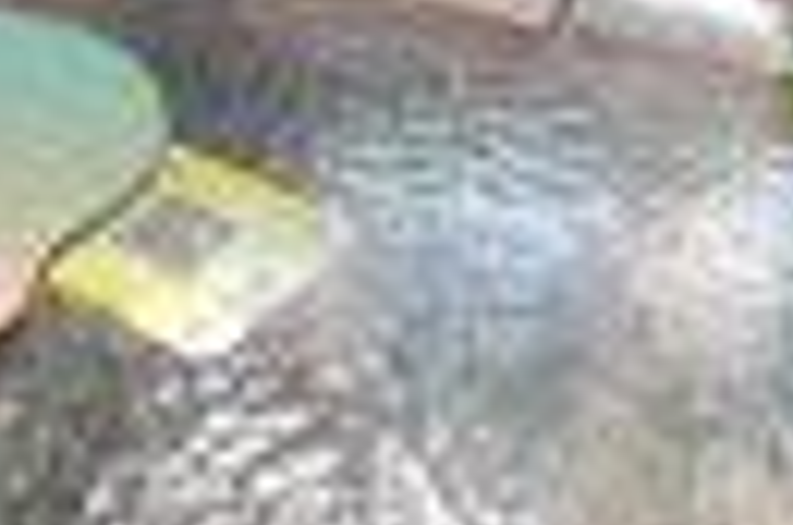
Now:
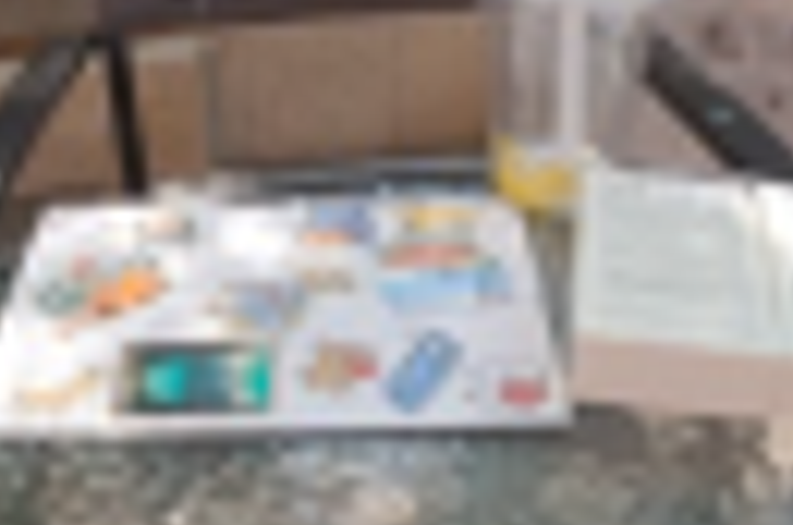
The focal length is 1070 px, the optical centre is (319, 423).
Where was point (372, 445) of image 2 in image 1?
out of view
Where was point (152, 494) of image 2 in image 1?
out of view
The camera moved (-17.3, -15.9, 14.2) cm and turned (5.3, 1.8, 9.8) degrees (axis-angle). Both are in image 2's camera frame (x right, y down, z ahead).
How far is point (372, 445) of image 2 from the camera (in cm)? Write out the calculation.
Same point in image 1: out of view, so can't triangulate
Depth by eye ≈ 35.1 cm
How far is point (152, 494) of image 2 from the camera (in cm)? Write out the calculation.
Same point in image 1: out of view, so can't triangulate
Depth by eye ≈ 33.8 cm
